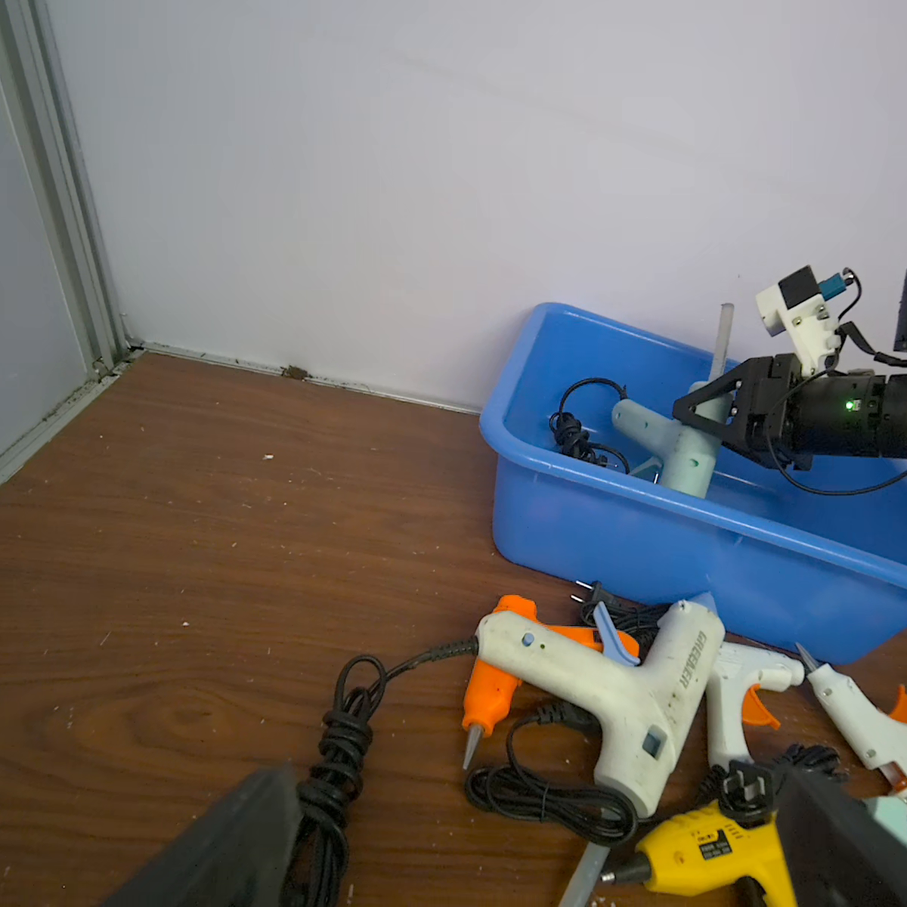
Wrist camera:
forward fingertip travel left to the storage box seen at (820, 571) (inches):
9.6
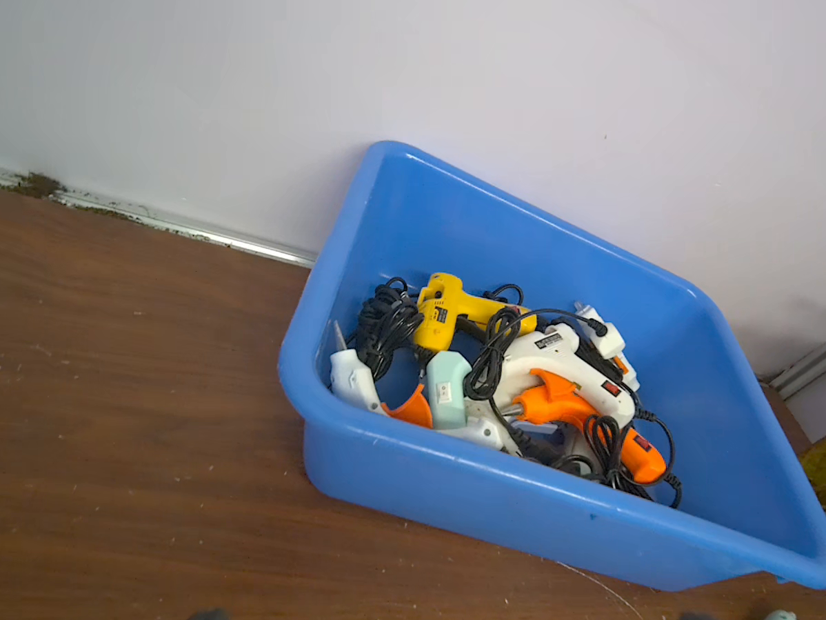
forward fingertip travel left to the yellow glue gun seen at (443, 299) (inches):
13.0
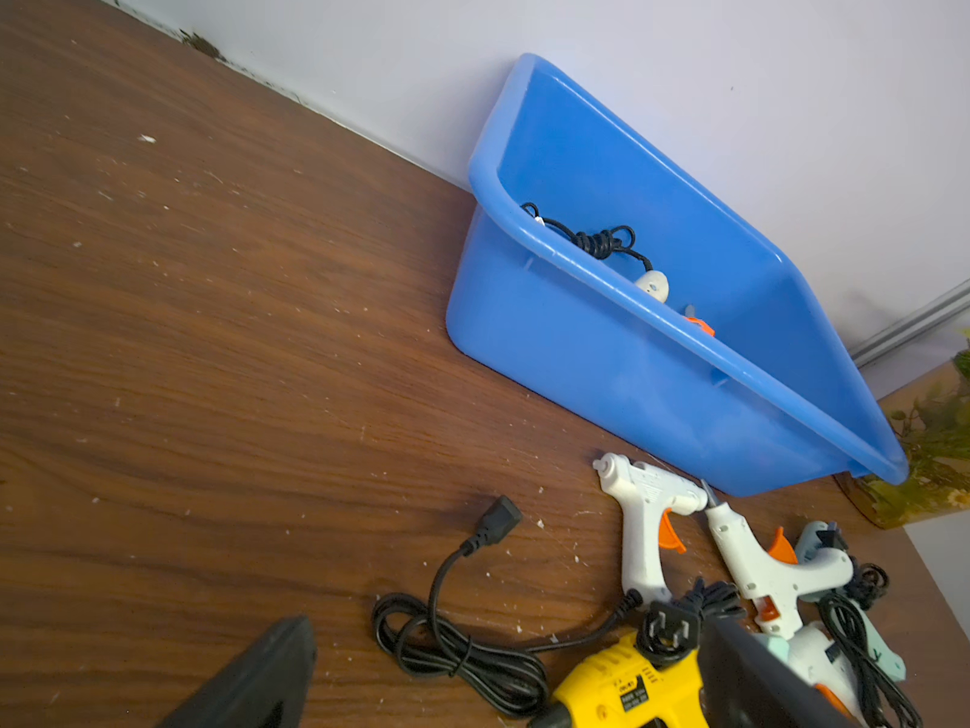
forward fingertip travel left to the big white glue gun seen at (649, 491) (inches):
7.3
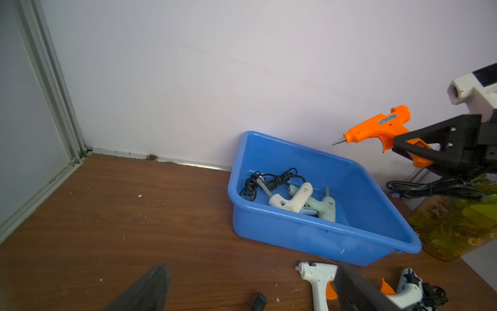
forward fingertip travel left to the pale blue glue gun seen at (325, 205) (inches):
12.7
